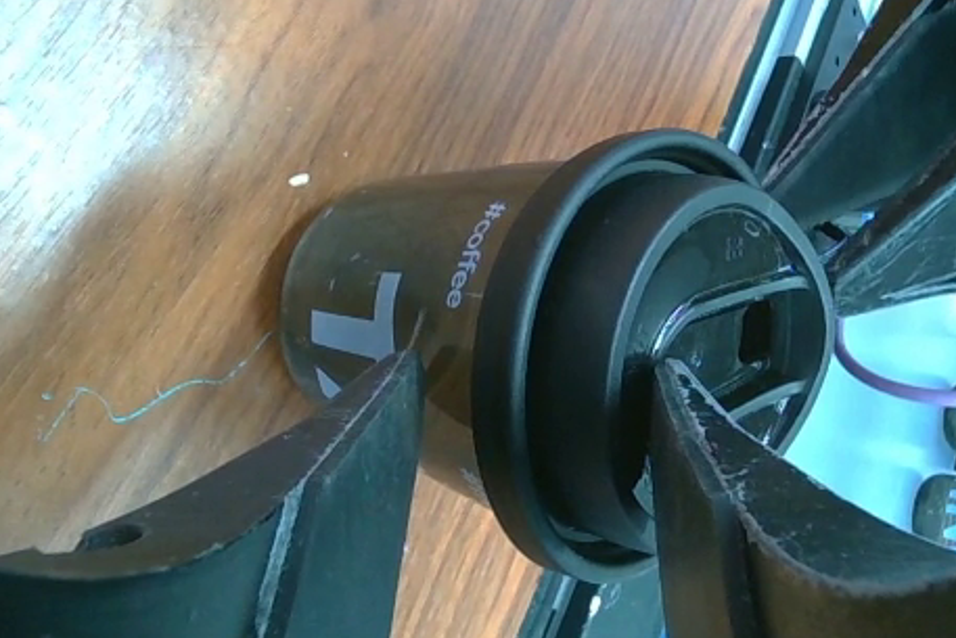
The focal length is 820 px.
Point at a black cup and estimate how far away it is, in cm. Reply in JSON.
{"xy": [540, 285], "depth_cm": 13.2}
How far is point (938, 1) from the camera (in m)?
0.183
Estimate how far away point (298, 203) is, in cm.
20.2
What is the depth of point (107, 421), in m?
0.170
